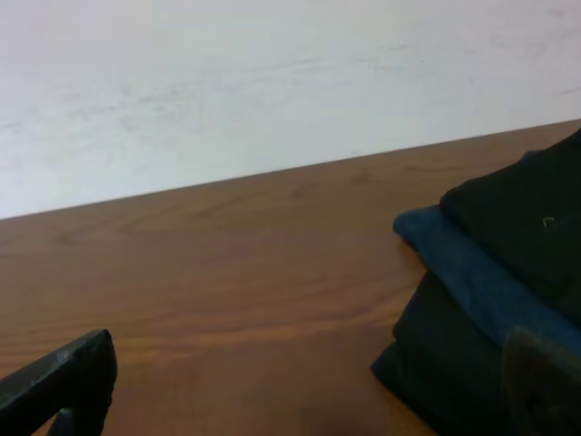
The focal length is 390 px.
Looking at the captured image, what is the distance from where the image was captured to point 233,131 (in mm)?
576

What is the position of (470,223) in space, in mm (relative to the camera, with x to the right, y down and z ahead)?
(160, 5, 343)

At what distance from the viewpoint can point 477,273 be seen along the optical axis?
0.301 metres

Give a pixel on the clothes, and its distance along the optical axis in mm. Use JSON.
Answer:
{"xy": [551, 253], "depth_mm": 292}

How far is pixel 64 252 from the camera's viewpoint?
51.8 centimetres

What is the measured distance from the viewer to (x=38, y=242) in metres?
0.552

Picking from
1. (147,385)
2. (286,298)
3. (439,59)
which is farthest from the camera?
(439,59)

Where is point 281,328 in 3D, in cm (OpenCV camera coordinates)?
(-0.7, 9.4, 33.4)

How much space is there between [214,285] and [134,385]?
0.396ft

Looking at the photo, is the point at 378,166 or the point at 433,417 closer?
the point at 433,417

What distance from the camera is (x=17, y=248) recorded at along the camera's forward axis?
549mm

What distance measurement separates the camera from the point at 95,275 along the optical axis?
45.7 centimetres

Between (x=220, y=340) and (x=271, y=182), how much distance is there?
30.0cm

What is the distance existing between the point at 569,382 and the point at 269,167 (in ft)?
1.817

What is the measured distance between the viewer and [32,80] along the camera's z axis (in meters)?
0.535

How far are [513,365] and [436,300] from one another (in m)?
0.239

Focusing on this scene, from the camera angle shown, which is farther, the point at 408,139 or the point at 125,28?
the point at 408,139

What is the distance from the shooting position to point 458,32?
51.7 centimetres
